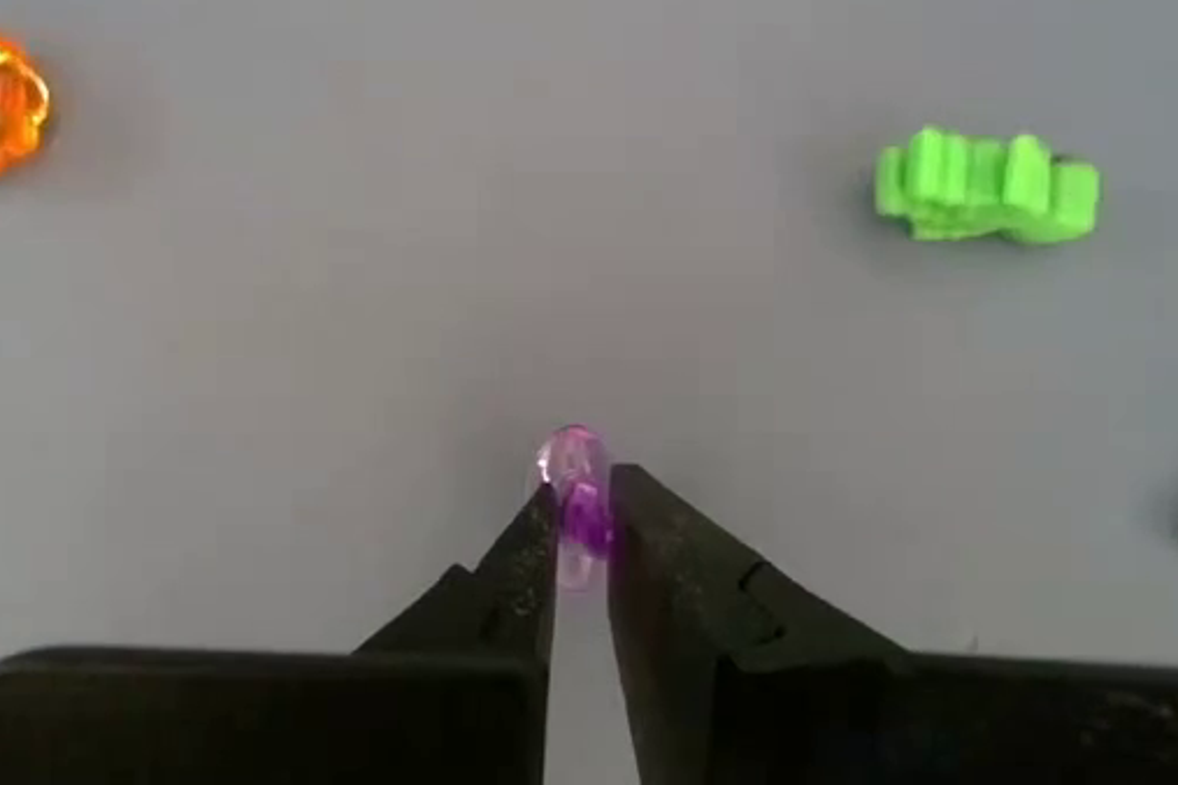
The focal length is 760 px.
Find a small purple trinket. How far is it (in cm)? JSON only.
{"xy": [572, 465], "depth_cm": 11.9}
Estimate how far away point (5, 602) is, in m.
0.121
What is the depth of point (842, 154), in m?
0.125
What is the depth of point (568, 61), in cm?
12.6
